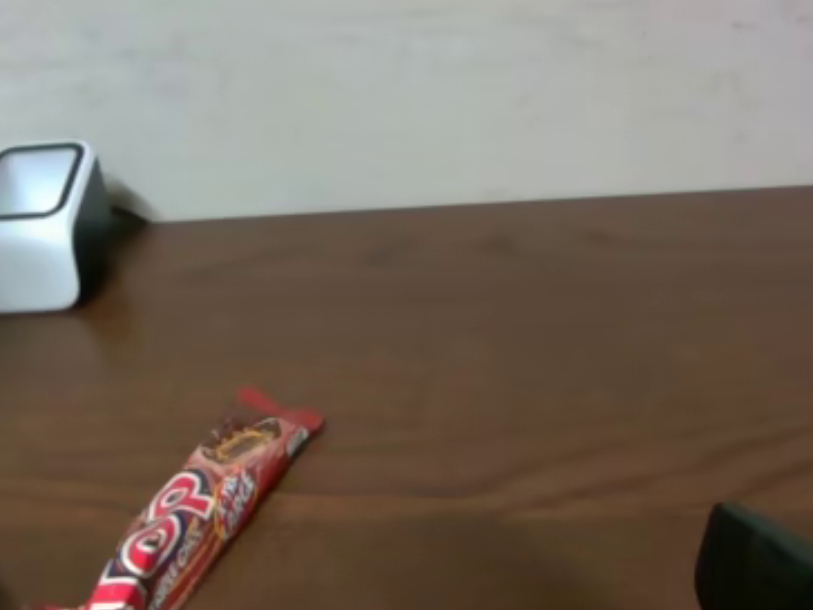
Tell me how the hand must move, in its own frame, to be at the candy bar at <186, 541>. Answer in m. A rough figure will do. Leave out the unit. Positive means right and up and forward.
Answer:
-0.05, -0.13, 0.15
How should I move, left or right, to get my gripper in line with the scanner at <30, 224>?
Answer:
left
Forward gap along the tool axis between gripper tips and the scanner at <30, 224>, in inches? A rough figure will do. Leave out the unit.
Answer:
15
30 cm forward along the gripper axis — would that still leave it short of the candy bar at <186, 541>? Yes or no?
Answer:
no
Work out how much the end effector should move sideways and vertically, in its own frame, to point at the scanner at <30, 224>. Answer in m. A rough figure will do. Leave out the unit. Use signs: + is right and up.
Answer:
-0.20, -0.07
